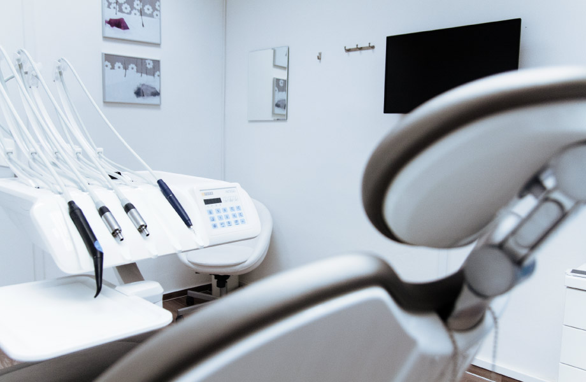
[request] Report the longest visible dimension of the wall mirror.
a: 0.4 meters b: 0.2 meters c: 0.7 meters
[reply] a
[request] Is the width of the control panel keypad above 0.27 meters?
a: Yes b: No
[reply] b
